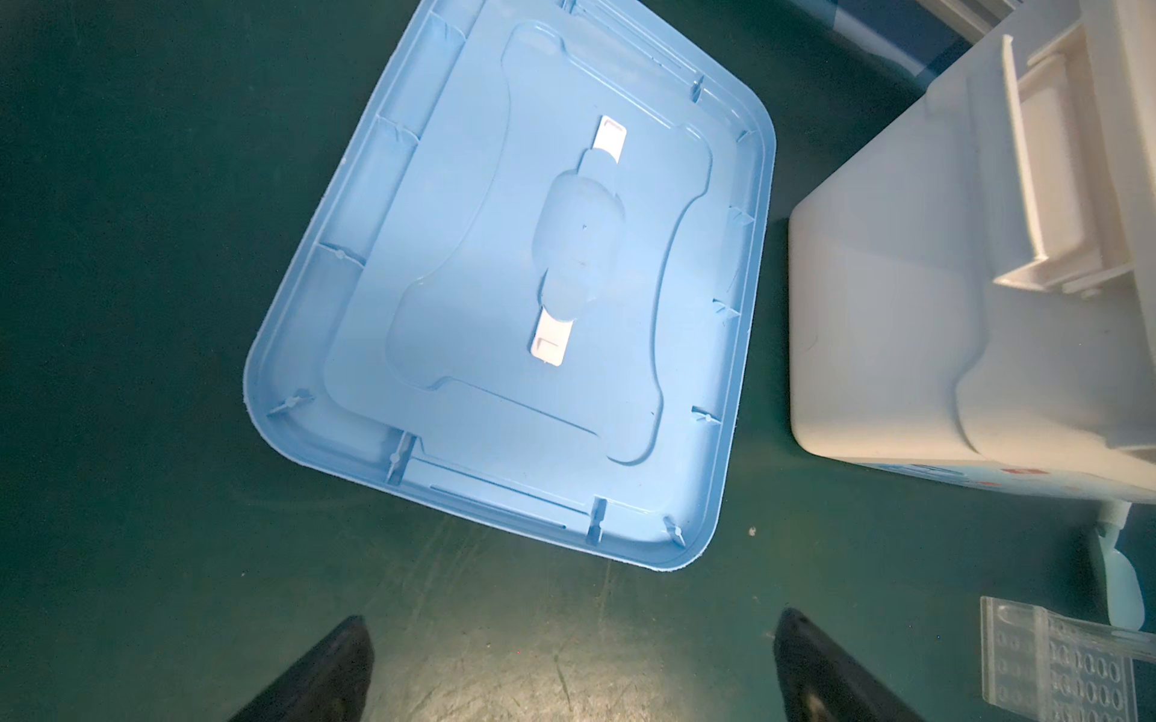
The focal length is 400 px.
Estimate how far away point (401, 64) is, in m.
0.213
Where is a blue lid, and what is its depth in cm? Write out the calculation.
Position in the image: (500, 352)
Edges: (326, 193), (751, 317)
Span in pixels = √((751 - 326)² + (317 - 193)²) = 443 px
Physical span ≈ 25.3 cm
Distance = focal length · physical span / span in pixels = 400 · 25.3 / 443 = 22.8 cm
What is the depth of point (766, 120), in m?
0.302
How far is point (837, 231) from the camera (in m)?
0.262
